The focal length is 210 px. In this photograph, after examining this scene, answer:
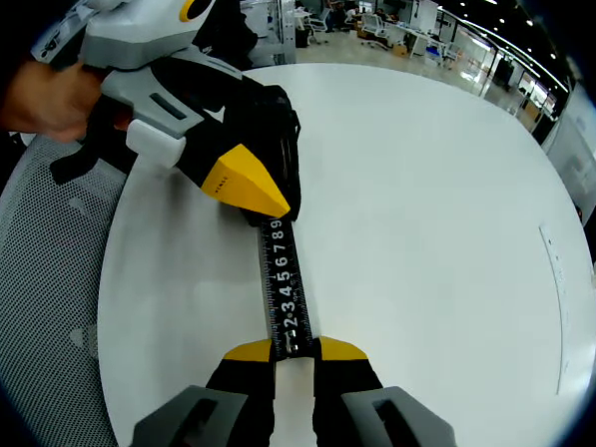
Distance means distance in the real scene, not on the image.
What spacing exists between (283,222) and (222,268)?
0.06m

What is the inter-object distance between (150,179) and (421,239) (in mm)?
276

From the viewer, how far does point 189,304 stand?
0.13 meters

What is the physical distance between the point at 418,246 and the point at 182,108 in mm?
191

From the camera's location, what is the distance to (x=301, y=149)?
19.7 cm

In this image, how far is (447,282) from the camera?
131 mm

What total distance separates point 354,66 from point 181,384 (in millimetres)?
581

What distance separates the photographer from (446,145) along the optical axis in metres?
0.21

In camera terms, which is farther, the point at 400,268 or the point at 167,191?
the point at 167,191

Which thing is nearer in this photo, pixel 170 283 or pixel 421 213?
pixel 170 283

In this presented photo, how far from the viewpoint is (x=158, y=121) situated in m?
0.08

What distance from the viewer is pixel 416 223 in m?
0.16

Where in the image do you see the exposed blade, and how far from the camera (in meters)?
(280, 279), 0.119 meters

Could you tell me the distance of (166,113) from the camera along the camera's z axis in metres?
0.09

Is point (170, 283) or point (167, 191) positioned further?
point (167, 191)

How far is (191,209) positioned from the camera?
169 millimetres

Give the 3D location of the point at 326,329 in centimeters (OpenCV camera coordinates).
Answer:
(1.9, 6.8, 12.2)

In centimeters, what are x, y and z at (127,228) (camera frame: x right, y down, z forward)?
(-17.2, 0.3, 16.3)
